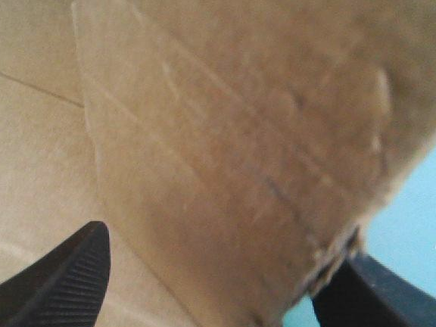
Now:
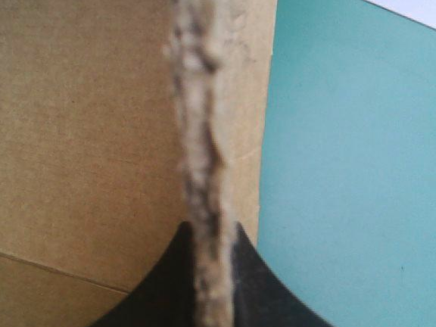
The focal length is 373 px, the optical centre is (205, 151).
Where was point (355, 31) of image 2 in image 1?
out of view
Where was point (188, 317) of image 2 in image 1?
on the gripper
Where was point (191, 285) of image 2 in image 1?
on the gripper
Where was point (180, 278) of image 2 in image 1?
on the gripper
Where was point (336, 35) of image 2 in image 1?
out of view
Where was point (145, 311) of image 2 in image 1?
on the gripper
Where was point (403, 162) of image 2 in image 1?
out of view
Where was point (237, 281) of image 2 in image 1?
on the gripper
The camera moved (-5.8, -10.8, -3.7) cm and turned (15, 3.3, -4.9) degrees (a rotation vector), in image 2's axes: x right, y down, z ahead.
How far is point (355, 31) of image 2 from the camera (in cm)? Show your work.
In image 1: out of view, so can't triangulate
Depth ≈ 35.3 cm
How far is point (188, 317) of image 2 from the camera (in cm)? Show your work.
In image 1: it moves with the camera, so can't triangulate
Depth ≈ 7.2 cm
